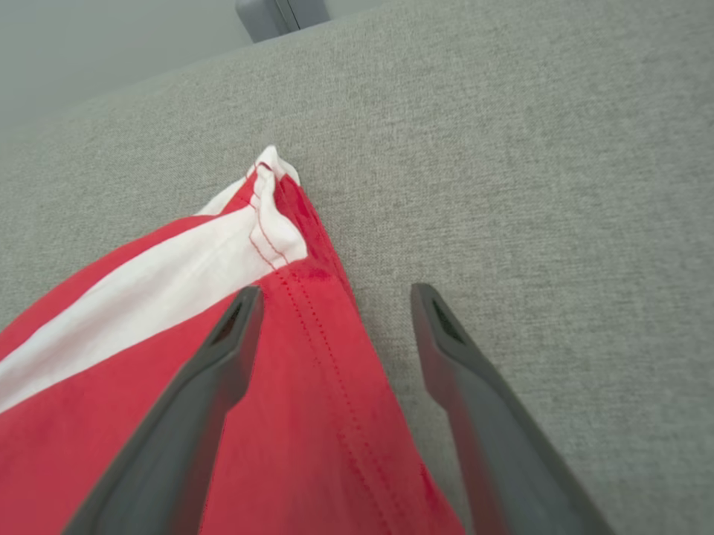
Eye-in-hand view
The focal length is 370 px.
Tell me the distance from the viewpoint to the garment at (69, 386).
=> ~5.2 in
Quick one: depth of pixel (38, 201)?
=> ~8.0 in
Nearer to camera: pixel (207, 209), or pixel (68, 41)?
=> Pixel (207, 209)
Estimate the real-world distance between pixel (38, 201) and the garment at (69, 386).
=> ~5.5 in
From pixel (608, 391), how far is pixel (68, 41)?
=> ~27.3 in
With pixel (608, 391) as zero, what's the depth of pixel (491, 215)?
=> ~1.0 in
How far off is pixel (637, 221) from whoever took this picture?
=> ~4.9 in
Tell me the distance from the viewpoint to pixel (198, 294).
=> ~5.3 in
